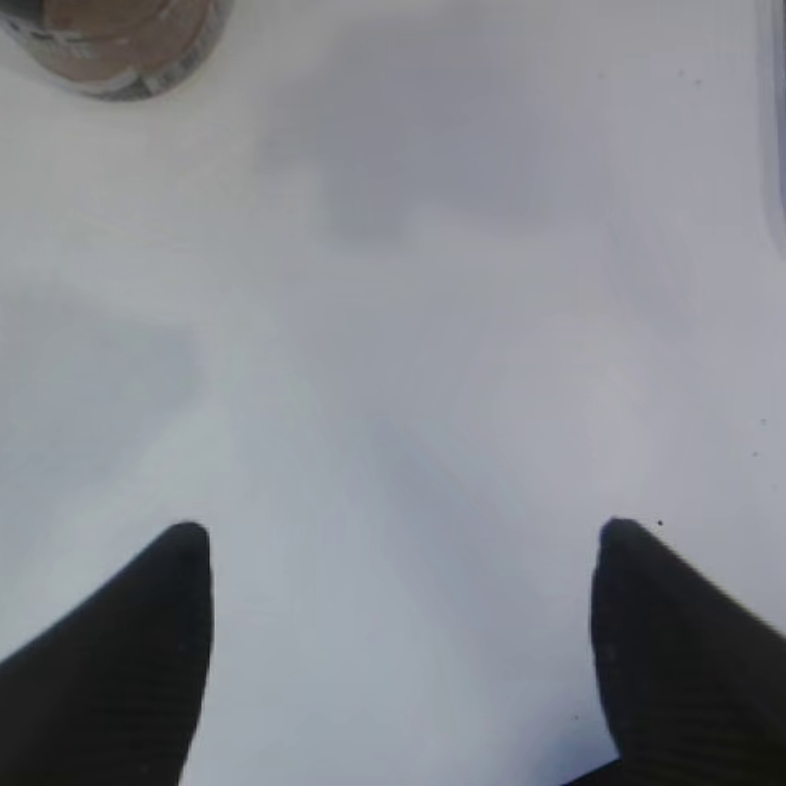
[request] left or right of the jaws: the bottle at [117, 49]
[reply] left
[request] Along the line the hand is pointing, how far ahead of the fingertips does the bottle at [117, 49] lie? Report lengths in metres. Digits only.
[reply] 0.112
